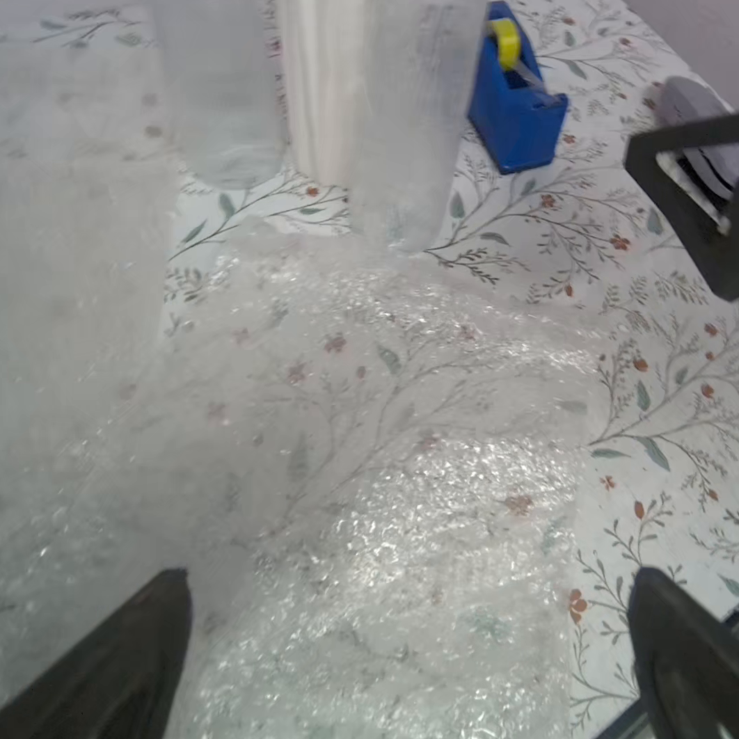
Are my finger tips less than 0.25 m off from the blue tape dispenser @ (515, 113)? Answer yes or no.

No

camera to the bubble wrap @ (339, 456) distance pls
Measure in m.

Roughly 0.311 m.

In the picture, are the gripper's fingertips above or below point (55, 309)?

Below.

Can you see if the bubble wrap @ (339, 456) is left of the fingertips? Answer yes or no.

Yes

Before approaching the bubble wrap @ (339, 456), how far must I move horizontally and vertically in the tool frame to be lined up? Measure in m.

Left by 0.058 m, down by 0.123 m.

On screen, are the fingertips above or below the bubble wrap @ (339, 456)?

Below.

